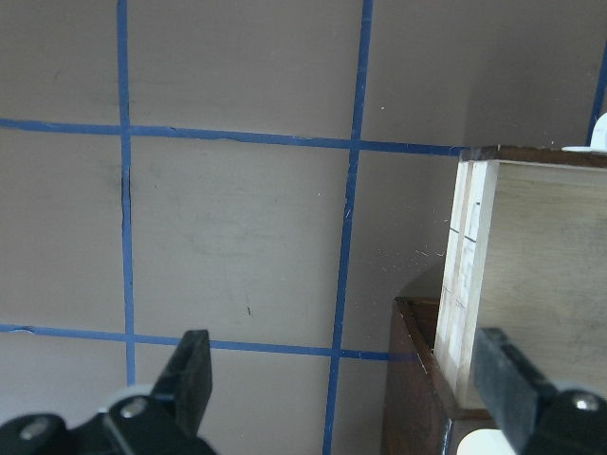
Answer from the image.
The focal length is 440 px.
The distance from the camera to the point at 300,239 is 483 millimetres.
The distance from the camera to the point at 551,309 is 359 millimetres.
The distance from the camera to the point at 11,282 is 503 millimetres.
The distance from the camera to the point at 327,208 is 475 millimetres.
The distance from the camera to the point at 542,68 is 438 millimetres.
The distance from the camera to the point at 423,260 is 485 millimetres.
